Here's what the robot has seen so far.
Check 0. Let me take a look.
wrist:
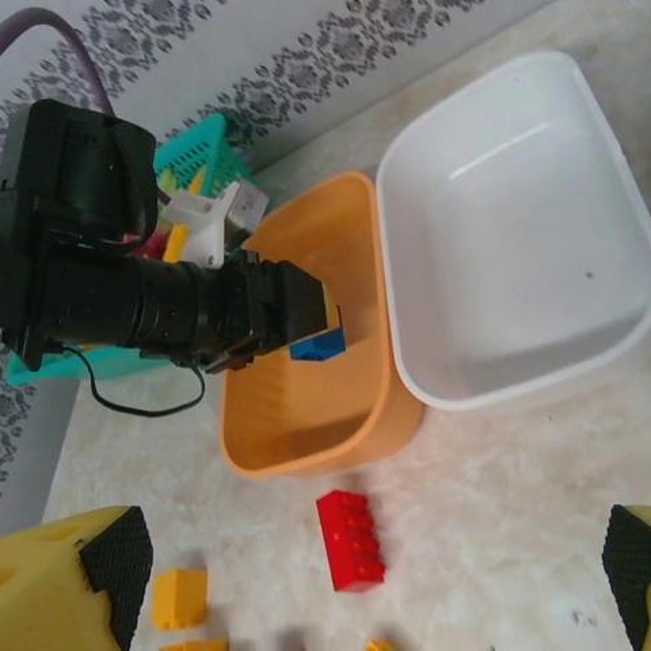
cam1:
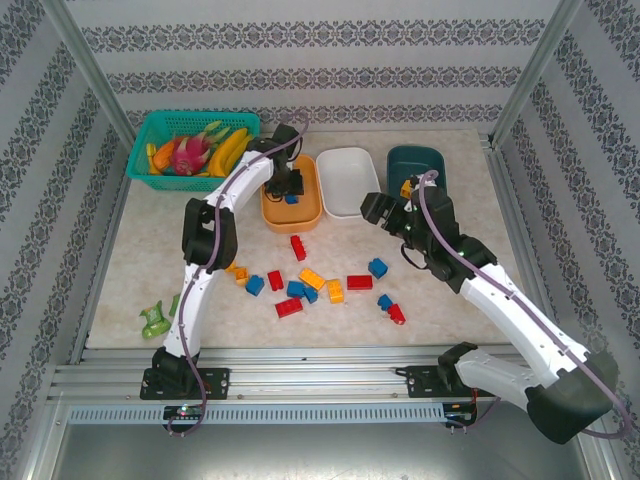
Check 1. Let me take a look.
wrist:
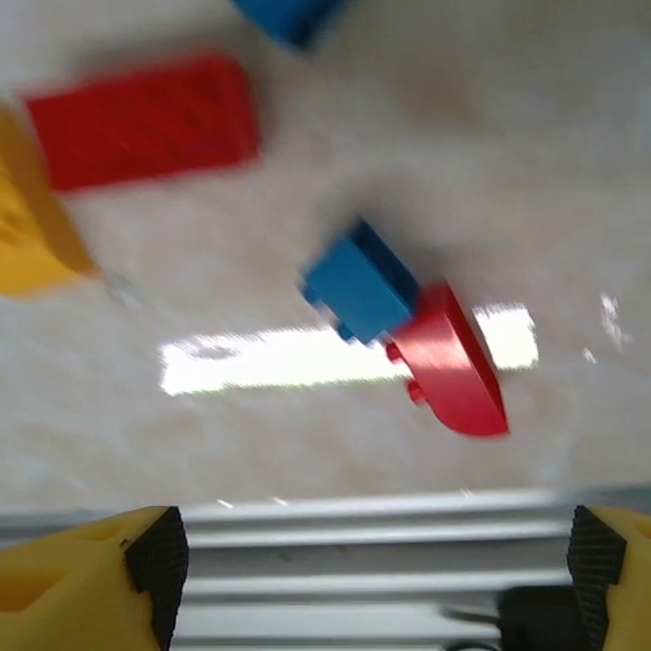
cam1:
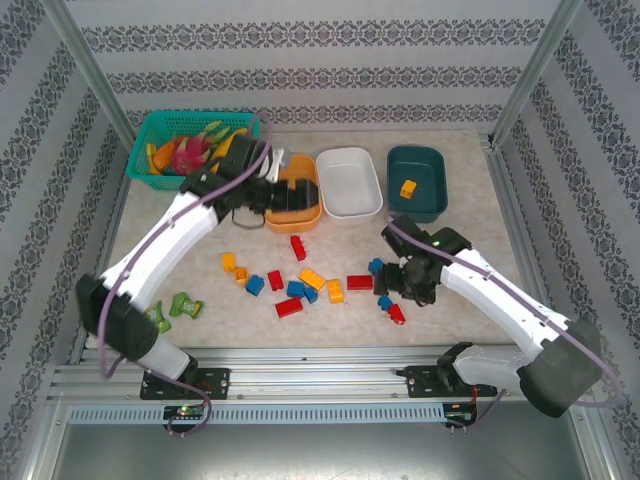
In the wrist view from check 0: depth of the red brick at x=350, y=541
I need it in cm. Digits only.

35.2

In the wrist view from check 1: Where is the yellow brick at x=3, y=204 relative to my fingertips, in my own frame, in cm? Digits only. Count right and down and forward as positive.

(-12.2, -3.5, 10.6)

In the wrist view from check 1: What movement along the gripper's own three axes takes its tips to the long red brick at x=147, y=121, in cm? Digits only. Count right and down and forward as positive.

(-6.8, -6.0, 9.9)

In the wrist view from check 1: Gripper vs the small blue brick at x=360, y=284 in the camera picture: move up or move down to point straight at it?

up

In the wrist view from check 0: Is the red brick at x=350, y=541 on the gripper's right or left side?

left

